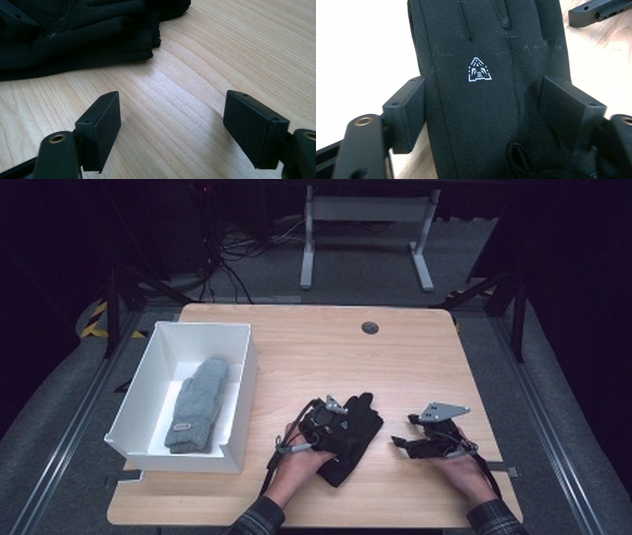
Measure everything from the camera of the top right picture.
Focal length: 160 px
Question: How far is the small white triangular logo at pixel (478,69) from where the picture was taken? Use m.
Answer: 0.097 metres

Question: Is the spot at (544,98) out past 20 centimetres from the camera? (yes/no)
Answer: no

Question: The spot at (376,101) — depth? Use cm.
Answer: 10.0 centimetres

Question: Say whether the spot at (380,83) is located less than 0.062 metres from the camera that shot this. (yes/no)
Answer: no

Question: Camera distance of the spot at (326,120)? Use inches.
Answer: 3.6 inches

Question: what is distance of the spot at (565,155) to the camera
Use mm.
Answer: 90 millimetres

